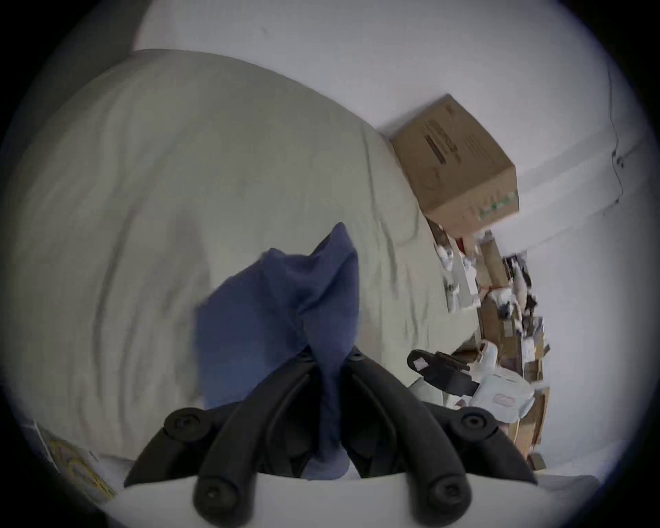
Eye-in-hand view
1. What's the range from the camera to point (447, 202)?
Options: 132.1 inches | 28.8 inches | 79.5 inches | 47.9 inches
28.8 inches
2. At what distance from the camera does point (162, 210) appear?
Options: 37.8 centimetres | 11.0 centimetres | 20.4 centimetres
20.4 centimetres
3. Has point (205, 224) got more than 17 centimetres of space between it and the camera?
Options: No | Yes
Yes
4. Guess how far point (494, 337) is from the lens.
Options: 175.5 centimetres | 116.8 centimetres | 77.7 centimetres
116.8 centimetres
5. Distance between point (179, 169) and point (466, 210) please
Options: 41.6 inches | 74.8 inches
41.6 inches
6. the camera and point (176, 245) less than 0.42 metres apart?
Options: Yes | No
Yes
